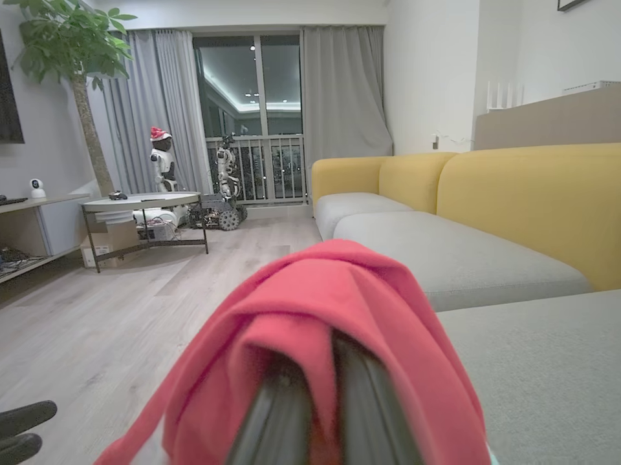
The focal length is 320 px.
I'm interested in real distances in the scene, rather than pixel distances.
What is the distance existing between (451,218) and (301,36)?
3.002 metres

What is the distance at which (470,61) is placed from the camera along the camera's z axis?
6.511ft

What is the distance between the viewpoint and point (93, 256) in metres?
2.222

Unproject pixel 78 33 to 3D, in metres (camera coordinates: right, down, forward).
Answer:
(-1.737, -1.498, 2.435)

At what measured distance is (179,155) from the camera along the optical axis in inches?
146.19

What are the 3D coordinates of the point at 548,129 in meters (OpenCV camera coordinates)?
(1.043, -0.453, 1.360)

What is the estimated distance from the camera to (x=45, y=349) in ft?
4.252

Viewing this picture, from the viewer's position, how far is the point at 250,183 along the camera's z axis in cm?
411.5

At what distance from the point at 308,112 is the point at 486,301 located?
11.007 ft

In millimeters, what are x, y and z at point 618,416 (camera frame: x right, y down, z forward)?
(351, 211, 342)

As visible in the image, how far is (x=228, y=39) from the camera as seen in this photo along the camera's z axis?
12.528 ft

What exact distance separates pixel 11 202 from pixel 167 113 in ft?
6.667

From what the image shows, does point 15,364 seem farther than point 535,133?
No

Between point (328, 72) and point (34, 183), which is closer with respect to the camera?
point (34, 183)

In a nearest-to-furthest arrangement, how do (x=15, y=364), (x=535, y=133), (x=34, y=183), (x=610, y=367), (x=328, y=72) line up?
(x=610, y=367) → (x=15, y=364) → (x=535, y=133) → (x=34, y=183) → (x=328, y=72)

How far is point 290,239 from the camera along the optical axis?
9.122 feet

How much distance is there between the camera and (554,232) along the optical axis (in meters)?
0.976

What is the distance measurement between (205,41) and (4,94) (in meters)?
2.349

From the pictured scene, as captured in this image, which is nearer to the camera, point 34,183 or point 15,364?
point 15,364

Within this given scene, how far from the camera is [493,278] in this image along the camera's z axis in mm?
814

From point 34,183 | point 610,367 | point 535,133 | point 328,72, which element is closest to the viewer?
point 610,367

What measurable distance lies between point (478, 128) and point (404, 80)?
147.2cm

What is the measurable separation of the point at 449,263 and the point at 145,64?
12.497ft
